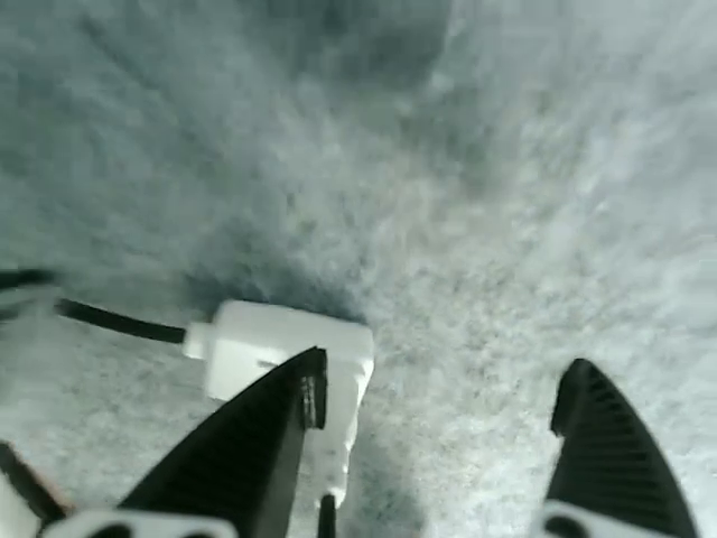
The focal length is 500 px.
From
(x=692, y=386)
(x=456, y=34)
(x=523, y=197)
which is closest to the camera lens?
(x=456, y=34)

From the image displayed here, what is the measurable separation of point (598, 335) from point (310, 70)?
0.12 m

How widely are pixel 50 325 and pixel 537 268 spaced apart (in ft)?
0.50

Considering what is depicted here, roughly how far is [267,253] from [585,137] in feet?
0.30

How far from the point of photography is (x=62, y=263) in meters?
0.15

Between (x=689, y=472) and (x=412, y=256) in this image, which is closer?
(x=412, y=256)

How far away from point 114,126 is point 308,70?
50 millimetres

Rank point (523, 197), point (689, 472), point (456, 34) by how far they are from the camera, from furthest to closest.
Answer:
point (689, 472) → point (523, 197) → point (456, 34)

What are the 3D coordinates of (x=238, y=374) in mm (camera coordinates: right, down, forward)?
(-40, 31, 151)

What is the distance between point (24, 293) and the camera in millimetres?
155

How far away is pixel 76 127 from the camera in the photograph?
0.410 feet

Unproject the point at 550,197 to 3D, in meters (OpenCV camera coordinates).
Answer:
(0.049, -0.020, 0.138)

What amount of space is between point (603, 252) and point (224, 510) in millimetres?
122

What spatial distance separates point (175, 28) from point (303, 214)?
53mm

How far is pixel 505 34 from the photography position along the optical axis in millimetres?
113

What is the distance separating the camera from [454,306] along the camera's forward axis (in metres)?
0.16

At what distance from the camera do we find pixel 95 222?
5.58 inches

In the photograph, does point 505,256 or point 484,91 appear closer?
point 484,91

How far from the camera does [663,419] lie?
19.3 centimetres

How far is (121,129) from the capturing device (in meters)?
0.13

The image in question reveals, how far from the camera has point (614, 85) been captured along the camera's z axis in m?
0.12

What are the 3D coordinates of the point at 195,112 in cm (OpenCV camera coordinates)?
(-4.3, -3.8, 12.3)

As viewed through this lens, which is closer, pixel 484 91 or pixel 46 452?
pixel 484 91
